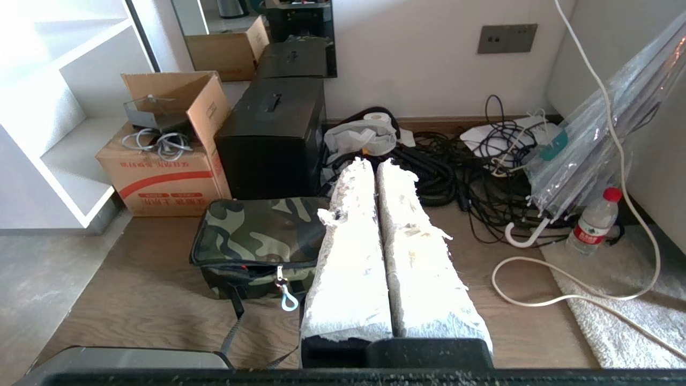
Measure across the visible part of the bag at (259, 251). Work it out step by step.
Actual size ≈ 23.0 cm
Edge pixels: (258, 200), (261, 297)
Size in pixels = √((261 − 258)² + (297 − 200)²) = 97 px
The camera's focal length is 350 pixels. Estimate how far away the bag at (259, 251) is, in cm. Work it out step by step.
Depth = focal length × actual size / size in pixels = 350 × 23.0 / 97 = 83.0 cm
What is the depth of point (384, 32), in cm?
113.3
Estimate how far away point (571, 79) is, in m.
1.112
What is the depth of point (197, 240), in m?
0.773
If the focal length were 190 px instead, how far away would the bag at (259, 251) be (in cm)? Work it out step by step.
Depth = focal length × actual size / size in pixels = 190 × 23.0 / 97 = 45.1 cm
